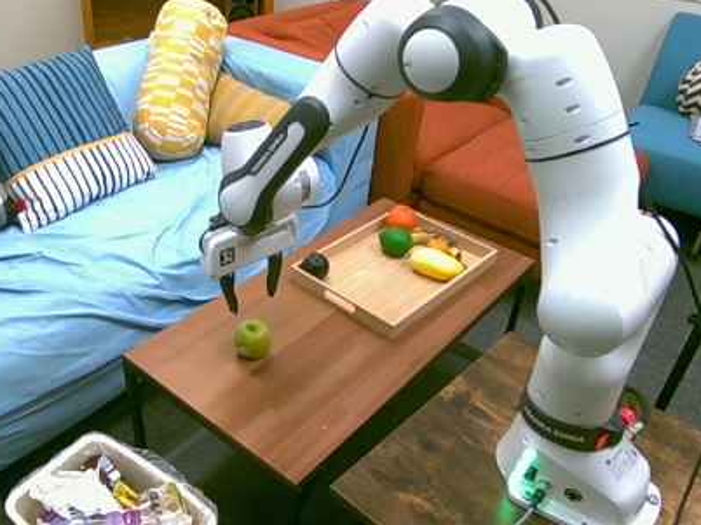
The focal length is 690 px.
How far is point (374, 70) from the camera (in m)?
0.870
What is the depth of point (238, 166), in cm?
113.1
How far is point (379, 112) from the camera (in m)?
0.934
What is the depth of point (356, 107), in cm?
91.4
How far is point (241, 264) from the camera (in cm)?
123.3
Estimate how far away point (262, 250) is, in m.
1.252
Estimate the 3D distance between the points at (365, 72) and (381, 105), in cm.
6.0
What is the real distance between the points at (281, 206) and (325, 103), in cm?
19.3
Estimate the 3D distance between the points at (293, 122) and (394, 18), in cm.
18.9
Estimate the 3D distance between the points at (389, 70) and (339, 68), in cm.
7.0
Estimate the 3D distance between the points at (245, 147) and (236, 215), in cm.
13.6
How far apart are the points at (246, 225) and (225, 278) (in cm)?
20.7
